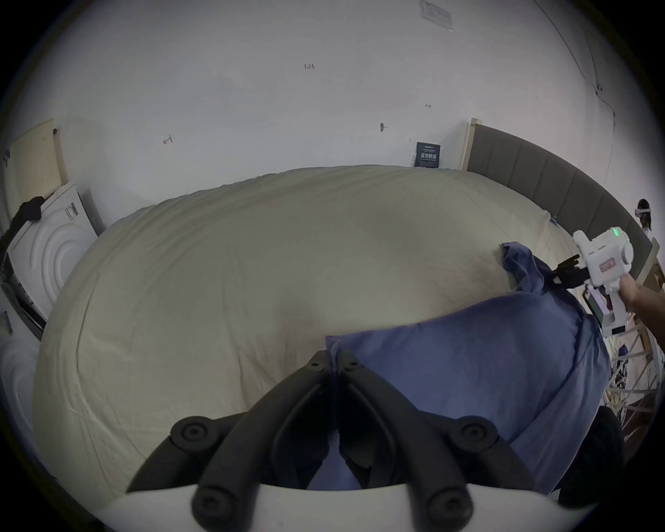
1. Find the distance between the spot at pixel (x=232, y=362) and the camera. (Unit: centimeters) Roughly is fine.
19 cm
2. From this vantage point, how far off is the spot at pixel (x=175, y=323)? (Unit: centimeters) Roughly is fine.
22 cm
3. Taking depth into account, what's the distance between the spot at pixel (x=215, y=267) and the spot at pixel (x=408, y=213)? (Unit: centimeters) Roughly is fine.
44 cm
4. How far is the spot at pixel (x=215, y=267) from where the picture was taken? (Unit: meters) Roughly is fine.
0.31 m
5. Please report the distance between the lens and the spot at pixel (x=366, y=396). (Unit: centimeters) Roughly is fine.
7 cm
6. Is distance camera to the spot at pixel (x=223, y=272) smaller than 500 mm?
yep
